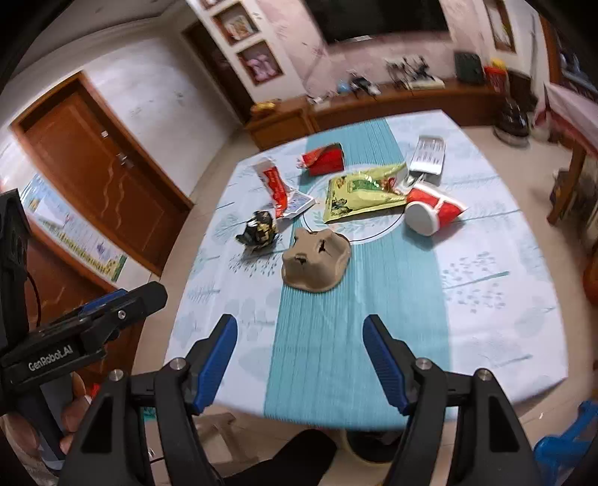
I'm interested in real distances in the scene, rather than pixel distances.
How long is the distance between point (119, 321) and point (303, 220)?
349mm

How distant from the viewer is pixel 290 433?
29.13 inches

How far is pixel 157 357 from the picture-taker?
49.54 inches

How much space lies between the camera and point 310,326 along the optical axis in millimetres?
292

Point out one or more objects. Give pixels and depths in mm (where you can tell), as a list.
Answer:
- clear plastic blister pack (428, 155)
- tablecloth (486, 299): 208 mm

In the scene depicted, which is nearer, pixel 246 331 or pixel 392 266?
pixel 392 266

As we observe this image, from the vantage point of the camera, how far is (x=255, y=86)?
154.3 centimetres

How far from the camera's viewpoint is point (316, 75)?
1501 millimetres

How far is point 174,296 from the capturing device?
1520 mm

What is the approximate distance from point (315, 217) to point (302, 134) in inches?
56.22

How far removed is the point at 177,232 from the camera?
6.738 ft

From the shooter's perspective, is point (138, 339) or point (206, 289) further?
point (138, 339)

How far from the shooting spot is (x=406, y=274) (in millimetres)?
276

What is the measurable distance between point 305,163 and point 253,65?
1755mm

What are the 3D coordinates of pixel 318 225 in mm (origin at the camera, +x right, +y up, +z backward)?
(33, 54, -386)

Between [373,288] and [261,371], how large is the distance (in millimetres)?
188

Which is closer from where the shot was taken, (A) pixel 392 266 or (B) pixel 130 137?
(A) pixel 392 266

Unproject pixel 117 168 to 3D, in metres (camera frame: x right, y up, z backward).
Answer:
(-1.715, 0.842, -1.516)
